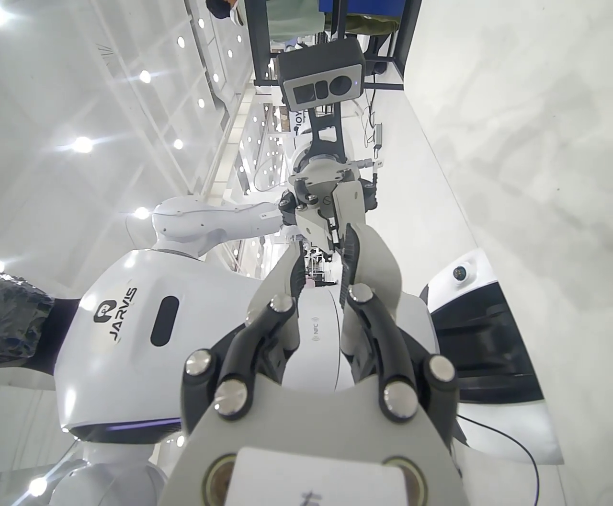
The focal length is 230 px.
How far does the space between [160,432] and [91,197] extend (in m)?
4.034

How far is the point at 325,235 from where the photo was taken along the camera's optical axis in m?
0.167

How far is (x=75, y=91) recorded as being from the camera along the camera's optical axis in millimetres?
2571

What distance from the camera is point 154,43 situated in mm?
3547

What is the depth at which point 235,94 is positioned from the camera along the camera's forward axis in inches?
225.49

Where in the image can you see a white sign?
(297,119)

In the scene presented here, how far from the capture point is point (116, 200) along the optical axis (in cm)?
334.9

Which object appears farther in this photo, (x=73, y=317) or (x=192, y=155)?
(x=192, y=155)

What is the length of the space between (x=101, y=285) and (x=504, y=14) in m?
0.617

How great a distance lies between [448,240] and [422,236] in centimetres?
31.2

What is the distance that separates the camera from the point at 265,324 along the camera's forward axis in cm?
7.9

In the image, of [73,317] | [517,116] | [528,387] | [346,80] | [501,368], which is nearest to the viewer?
[346,80]

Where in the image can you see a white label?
[311, 499]

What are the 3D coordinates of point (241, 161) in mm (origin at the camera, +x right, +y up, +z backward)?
(-1825, 2069, -5848)

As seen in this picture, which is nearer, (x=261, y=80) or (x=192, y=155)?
(x=261, y=80)

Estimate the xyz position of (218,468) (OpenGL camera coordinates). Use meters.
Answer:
(-0.021, -0.049, -0.046)

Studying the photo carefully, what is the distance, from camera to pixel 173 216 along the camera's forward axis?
1.580ft

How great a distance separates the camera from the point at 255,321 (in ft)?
0.266

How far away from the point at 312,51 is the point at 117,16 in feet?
16.180
